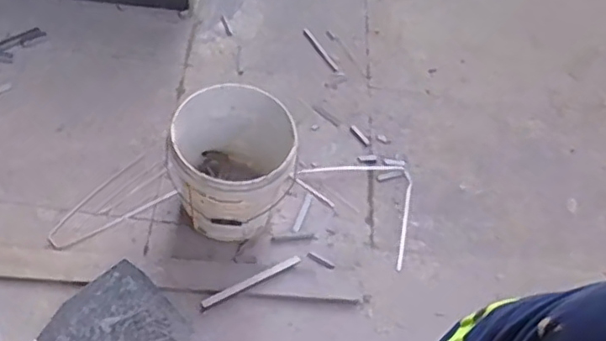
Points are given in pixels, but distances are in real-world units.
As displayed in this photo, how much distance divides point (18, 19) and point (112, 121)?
0.633 m

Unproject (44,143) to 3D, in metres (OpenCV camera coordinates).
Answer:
(-0.795, -0.084, 1.843)

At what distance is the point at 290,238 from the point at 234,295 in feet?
0.825

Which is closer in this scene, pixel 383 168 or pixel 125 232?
pixel 125 232

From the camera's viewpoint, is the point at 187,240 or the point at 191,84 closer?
the point at 187,240

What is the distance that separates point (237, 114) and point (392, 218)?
1.842ft

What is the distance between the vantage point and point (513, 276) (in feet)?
5.961

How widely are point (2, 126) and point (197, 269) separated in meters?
0.801

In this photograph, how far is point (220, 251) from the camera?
1.685 m

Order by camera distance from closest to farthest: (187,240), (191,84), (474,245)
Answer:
(187,240), (474,245), (191,84)

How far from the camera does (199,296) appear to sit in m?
1.578

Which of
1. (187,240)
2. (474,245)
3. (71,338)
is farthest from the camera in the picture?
(474,245)

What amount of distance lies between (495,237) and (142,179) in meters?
1.059

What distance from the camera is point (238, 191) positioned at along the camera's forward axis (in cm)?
144.7

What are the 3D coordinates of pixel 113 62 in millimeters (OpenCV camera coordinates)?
(-627, -356, 2009)

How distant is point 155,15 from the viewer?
2226 millimetres

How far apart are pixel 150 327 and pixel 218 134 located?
57.0cm

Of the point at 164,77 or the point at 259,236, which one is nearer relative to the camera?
the point at 259,236

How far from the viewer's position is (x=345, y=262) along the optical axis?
5.693 ft

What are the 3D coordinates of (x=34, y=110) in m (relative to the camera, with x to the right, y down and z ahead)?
(-0.852, -0.190, 1.895)

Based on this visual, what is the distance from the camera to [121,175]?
176.4cm

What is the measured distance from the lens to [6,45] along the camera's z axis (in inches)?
81.90

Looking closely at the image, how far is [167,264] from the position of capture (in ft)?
5.358
